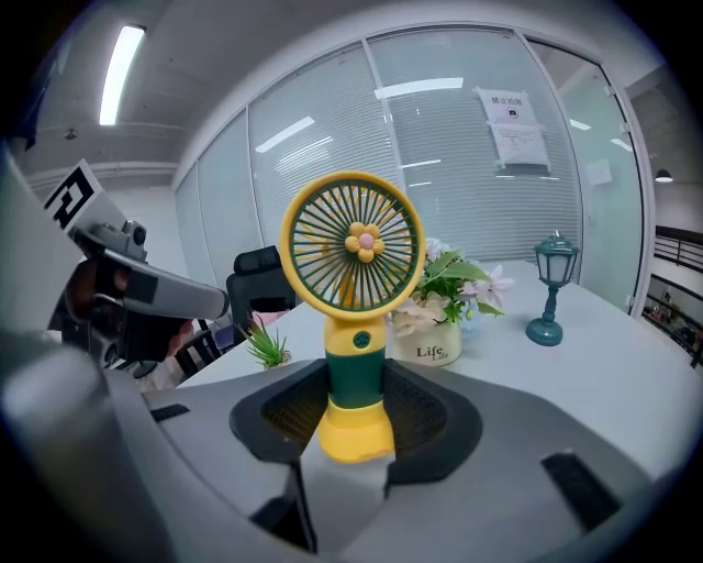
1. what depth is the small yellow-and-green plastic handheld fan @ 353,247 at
8.3 cm
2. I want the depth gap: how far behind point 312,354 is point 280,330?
12.1 cm
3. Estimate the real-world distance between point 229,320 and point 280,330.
197.5 cm
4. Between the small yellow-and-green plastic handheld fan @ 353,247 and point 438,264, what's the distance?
13.9 cm
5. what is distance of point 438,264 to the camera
18.2 cm
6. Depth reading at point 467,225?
73.4 cm
